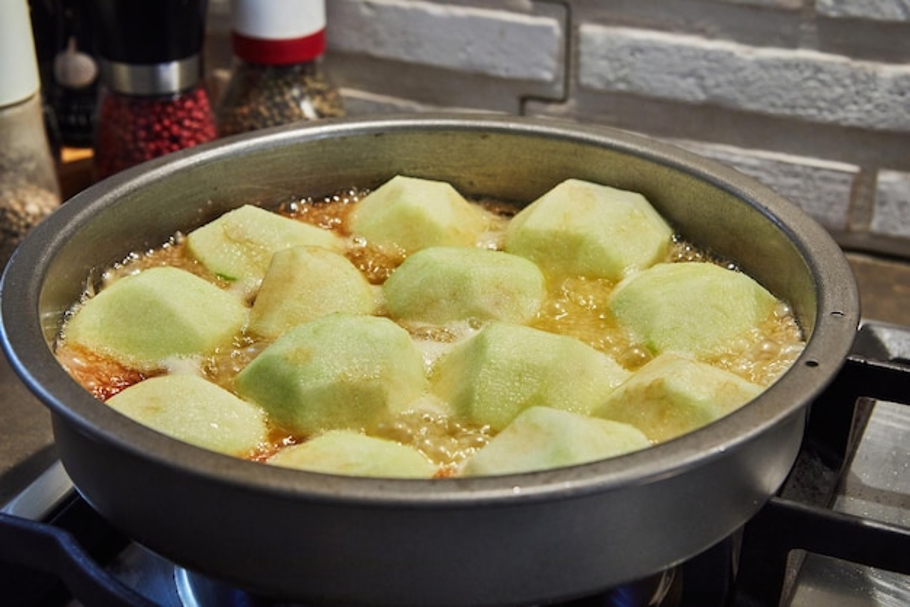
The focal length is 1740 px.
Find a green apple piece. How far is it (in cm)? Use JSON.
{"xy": [522, 375], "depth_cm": 55.6}
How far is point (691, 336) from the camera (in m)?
0.59
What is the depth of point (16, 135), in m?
0.76
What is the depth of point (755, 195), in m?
0.62
